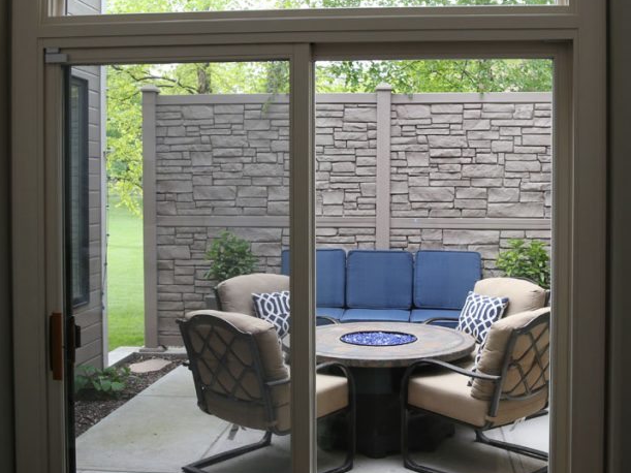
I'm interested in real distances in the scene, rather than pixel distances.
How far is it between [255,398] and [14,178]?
1109 mm

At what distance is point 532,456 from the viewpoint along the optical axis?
3078 mm

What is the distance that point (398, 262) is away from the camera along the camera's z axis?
566cm

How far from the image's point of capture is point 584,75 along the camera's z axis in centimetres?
200

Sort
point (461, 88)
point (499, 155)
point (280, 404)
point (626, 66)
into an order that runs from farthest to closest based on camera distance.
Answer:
point (499, 155)
point (461, 88)
point (280, 404)
point (626, 66)

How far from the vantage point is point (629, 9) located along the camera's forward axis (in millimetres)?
1922

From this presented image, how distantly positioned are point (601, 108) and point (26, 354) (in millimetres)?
2068

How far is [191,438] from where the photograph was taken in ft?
7.84

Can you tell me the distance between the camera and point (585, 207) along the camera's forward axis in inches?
79.8

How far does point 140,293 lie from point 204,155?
21.5 inches

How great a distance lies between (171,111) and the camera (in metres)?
2.31

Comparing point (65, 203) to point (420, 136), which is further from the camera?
point (420, 136)

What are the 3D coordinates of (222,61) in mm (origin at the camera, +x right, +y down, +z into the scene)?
(-317, -602, 2257)

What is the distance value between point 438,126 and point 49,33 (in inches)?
156

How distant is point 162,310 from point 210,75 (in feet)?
2.76

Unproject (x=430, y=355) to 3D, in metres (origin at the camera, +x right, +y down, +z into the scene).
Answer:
(0.66, 0.67, 3.78)

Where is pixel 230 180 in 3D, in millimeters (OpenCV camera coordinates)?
(-289, -196, 2295)

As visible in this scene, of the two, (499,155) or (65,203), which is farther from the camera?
(499,155)

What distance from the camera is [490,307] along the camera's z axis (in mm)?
4588

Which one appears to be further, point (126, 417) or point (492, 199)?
point (492, 199)

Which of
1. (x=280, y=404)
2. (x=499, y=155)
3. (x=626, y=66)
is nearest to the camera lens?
(x=626, y=66)

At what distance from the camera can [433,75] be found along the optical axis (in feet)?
13.6

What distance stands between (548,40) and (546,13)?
0.28 feet
